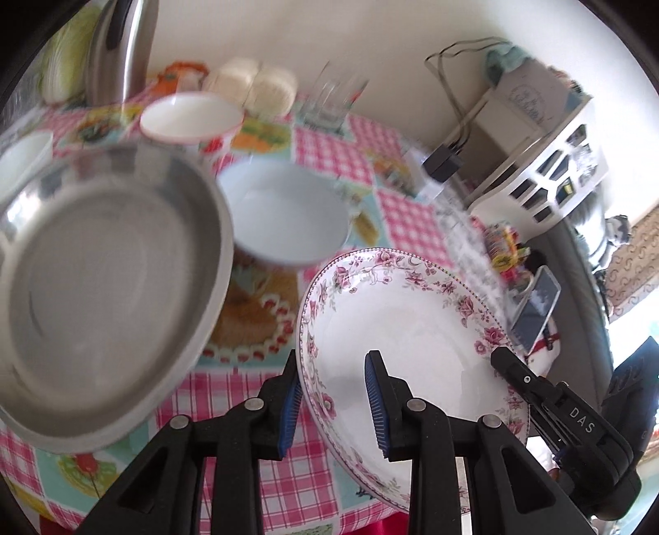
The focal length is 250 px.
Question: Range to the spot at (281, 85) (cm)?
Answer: 27.5 centimeters from the camera.

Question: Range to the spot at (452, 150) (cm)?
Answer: 35.9 centimeters from the camera.

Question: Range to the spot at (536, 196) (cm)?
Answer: 49.1 centimeters from the camera.

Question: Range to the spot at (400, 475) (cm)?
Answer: 11.2 centimeters from the camera.

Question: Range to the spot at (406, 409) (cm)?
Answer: 7.7 centimeters from the camera.

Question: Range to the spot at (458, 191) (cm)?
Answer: 54.2 centimeters from the camera.

